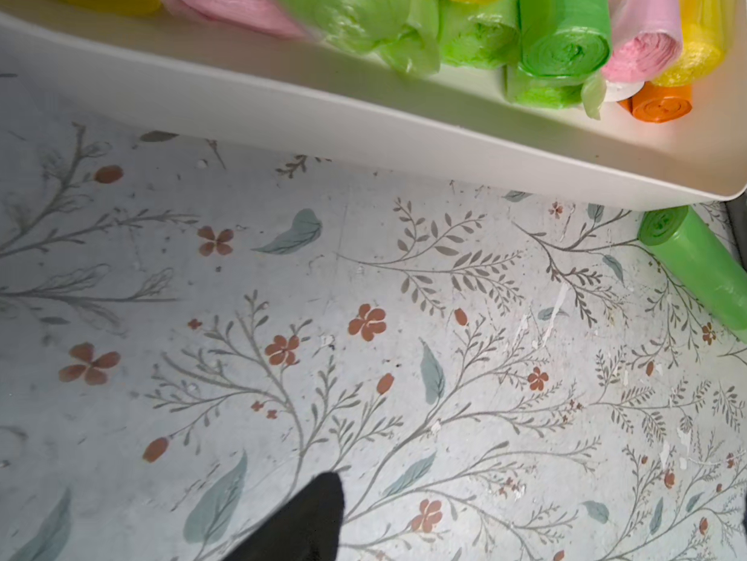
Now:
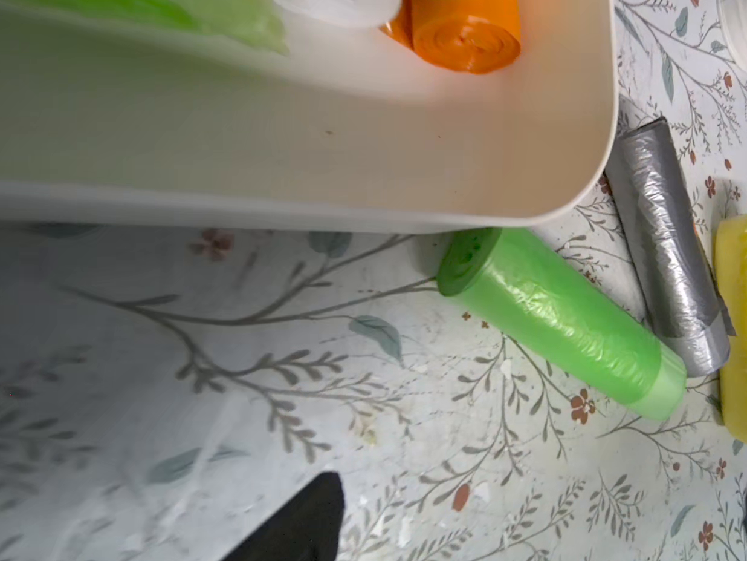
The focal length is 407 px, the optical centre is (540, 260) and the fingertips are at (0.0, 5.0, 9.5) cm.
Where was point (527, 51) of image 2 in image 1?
[694, 110]
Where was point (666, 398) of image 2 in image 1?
out of view
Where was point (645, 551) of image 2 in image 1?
[746, 443]
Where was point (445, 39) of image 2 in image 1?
[650, 107]
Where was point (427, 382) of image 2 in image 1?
[634, 298]
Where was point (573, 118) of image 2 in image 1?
[728, 146]
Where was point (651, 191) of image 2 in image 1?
out of view
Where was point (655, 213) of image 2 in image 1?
out of view
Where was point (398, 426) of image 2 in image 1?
[622, 319]
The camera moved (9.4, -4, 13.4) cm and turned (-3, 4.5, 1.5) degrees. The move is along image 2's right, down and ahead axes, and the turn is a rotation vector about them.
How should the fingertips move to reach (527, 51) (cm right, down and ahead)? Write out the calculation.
Same point in image 1: (694, 110)
Lens distortion: small
With the camera's turn undone = (694, 110) rotated by (3, -4.5, -1.5) degrees = (657, 86)
Shift in x = 657 - 527 = 130 px
Pixels from centre = 657 - 540 = 117 px
Depth = (focal length * move right - pixels from centre * move ahead) / shift = (407 * 9.4 - 117 * 13.4) / 130 = (3825.8 - 1567.8) / 130 = 2258 / 130 = 17.4 cm
Right of the camera ≈ -0.6 cm
Down from the camera ≈ -8.4 cm
Offset = (right, down, depth) - fingertips = (-0.6, -8.4, 17.4) - (0.0, 5.0, 9.5) = (-0.6, -13.4, 7.9) cm
Would the fingertips close on that exact spot? no
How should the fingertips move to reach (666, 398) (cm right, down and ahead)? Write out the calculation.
Same point in image 1: out of view, so can't triangulate
Depth ≈ 21.9 cm
Right of the camera ≈ 6.8 cm
Down from the camera ≈ 6.9 cm
Offset = (right, down, depth) - fingertips = (6.8, 6.9, 21.9) - (0.0, 5.0, 9.5) = (6.8, 1.9, 12.4) cm
Would the fingertips close on that exact spot? no
